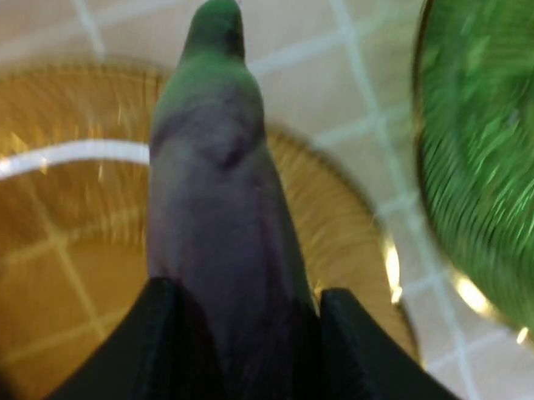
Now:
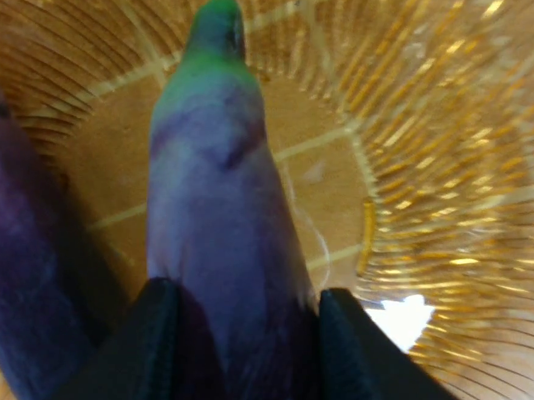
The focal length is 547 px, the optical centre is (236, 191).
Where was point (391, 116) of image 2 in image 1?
hidden
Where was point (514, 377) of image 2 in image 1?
out of view
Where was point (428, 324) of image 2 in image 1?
out of view
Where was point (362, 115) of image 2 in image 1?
hidden
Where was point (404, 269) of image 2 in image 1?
out of view
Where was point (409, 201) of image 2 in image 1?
hidden
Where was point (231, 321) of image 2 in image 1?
moved
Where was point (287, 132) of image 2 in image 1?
hidden
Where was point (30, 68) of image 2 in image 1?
out of view
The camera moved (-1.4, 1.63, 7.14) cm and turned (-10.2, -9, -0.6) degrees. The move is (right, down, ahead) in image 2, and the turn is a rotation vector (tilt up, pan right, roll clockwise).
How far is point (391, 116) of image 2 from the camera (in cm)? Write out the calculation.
In image 1: hidden, so can't triangulate
Depth by eye ≈ 16.9 cm
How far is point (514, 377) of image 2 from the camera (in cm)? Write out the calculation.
In image 1: out of view, so can't triangulate
Depth by eye ≈ 18.3 cm
